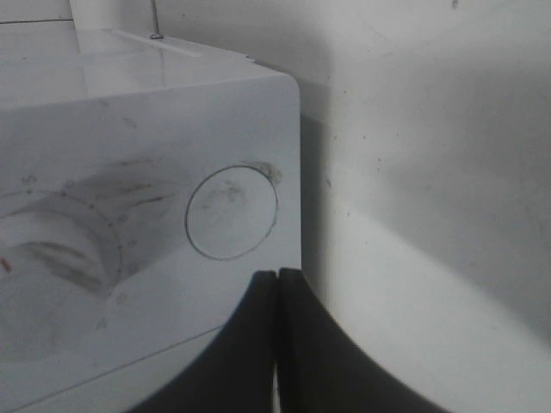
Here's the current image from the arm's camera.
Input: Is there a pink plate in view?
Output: no
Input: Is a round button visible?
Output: yes
